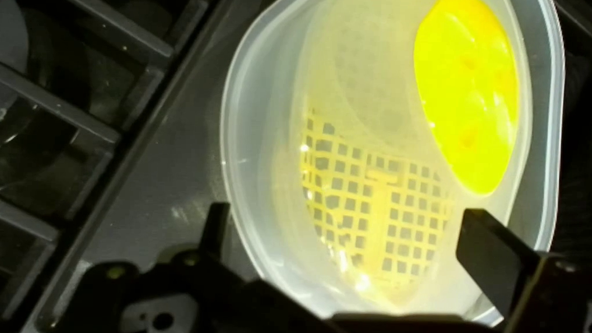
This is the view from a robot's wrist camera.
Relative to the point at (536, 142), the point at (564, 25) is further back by 11.8 centimeters.
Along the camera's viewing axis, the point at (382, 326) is 9.4 centimeters out.
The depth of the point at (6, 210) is 20.1 centimeters.
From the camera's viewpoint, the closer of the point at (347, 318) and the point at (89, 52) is the point at (347, 318).
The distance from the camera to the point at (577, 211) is 26.5 centimeters.
